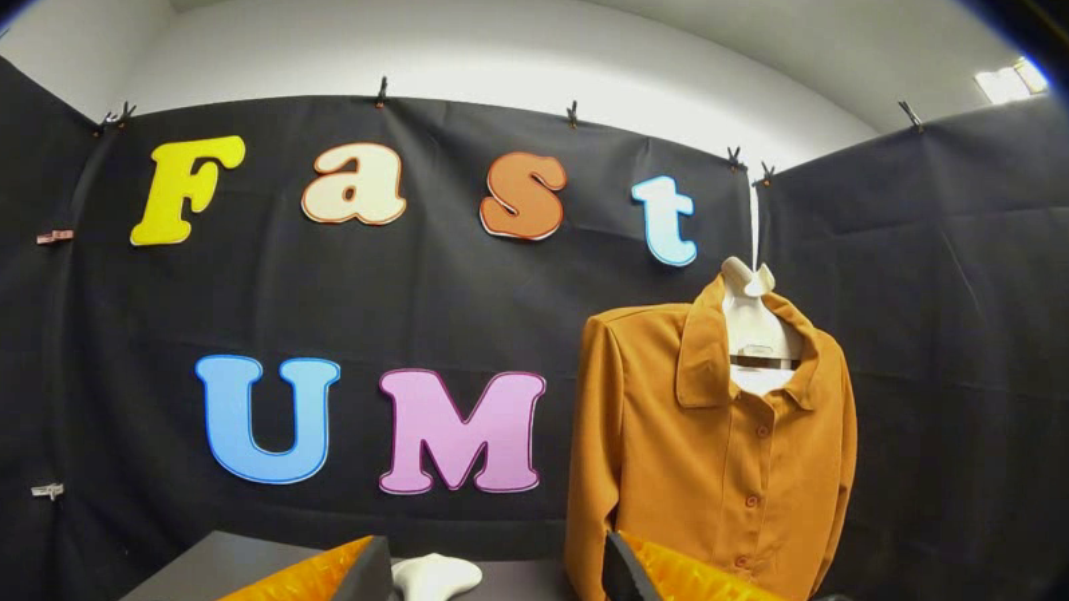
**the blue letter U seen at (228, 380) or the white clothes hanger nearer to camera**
the white clothes hanger

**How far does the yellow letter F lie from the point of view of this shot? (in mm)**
757 mm

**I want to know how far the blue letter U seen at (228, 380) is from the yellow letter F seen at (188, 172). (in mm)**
591 mm

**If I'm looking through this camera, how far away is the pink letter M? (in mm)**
964 mm

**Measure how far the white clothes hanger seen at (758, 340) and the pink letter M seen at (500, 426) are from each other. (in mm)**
617 mm

